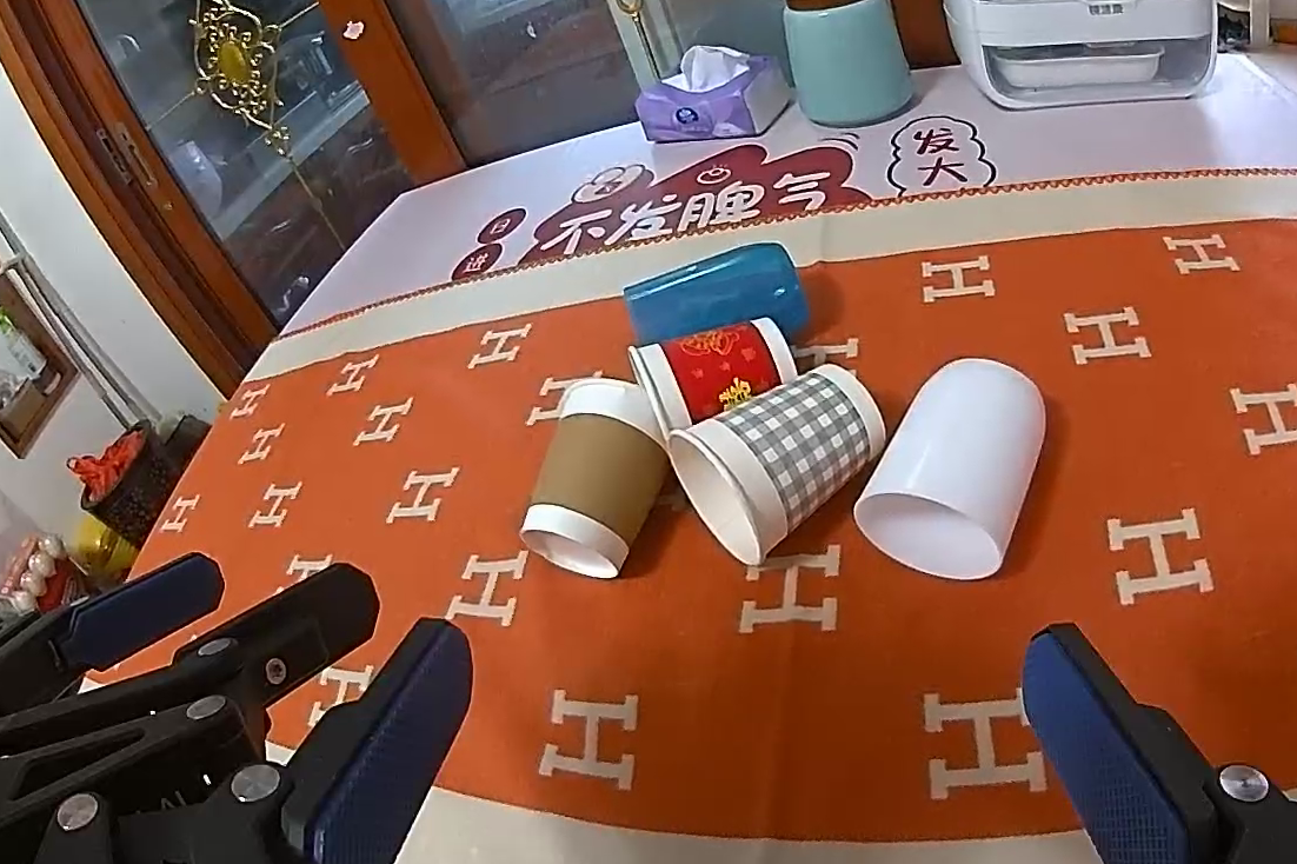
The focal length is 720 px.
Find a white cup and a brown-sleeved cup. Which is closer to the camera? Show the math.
White cup: pixel (956, 466), depth: about 28.9 cm
Brown-sleeved cup: pixel (596, 478), depth: about 34.7 cm
Depths: 28.9 < 34.7
Closer: white cup
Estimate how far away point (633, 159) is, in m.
0.739
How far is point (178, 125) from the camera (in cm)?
94.3
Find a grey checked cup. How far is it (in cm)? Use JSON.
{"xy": [779, 454], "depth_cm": 31.8}
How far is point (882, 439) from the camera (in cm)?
34.9
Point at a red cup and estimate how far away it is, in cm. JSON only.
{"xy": [720, 365], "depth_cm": 37.3}
